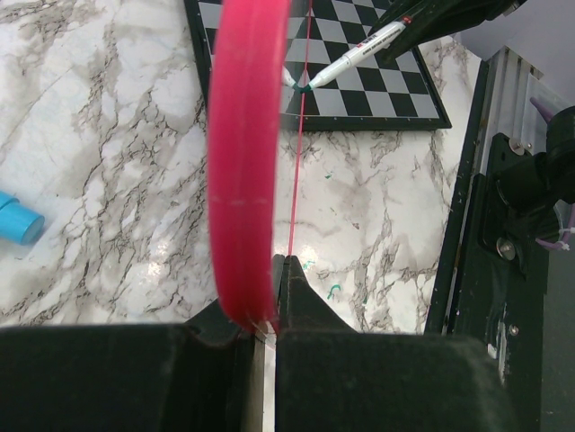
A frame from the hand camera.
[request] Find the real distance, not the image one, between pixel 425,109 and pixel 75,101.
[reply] 39.4 cm.
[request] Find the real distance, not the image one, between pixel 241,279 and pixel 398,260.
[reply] 33.8 cm.
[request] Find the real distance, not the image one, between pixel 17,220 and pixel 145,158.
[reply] 11.0 cm.
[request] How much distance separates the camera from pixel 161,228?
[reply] 29.8 cm.
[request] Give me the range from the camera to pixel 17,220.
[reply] 24.0 cm.
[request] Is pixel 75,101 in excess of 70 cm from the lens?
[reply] No.
